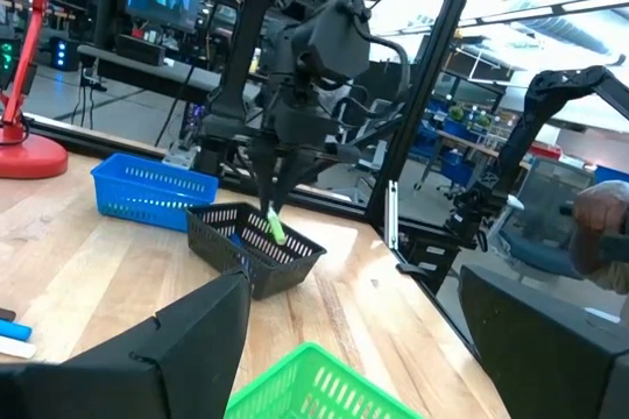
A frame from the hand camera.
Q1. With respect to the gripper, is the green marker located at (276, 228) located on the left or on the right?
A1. Left.

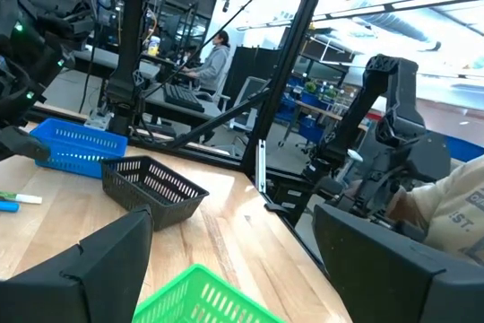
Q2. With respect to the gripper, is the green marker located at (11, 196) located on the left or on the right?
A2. Left.

